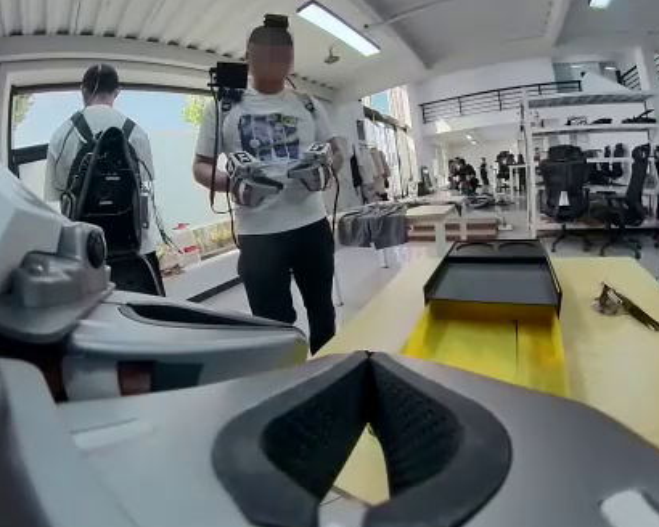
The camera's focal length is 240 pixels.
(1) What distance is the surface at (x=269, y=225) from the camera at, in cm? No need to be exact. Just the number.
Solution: 102
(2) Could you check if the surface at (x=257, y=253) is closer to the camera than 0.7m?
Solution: Nope.
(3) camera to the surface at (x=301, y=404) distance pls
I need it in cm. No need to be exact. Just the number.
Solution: 7
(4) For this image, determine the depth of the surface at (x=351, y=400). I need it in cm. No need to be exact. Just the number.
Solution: 10
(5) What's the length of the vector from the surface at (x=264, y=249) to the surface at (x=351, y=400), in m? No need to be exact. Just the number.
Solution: 0.99
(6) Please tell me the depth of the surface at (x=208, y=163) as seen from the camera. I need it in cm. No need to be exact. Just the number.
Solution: 92
